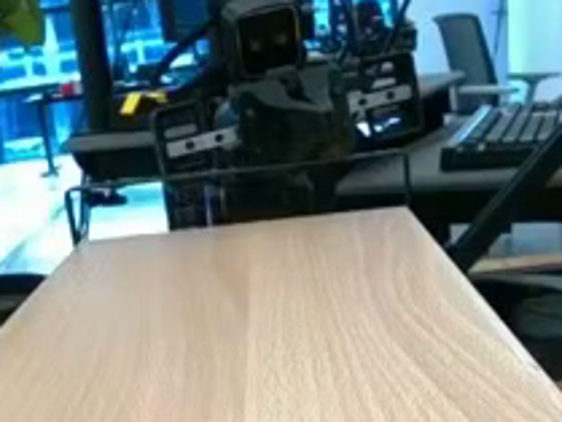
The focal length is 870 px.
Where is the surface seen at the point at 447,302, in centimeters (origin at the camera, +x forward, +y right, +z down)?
(34.8, 6.4, 3.7)

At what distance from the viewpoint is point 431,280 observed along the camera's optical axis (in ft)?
1.24

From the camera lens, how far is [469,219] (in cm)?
105.0

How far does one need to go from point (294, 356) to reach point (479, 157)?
0.81m

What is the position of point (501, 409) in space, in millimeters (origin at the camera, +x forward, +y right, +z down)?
(252, 62, 57)

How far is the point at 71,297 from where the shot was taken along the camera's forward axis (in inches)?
16.17

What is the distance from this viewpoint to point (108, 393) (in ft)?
0.94

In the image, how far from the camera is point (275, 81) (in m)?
0.59

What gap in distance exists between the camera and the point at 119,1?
1307mm

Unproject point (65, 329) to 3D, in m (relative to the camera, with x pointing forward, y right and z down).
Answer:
(0.359, -0.091, 0.050)

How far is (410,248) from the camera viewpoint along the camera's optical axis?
42.9 centimetres

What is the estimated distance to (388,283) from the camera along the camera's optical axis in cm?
37.9

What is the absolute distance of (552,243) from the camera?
3.178ft

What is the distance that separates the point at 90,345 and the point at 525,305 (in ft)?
1.32
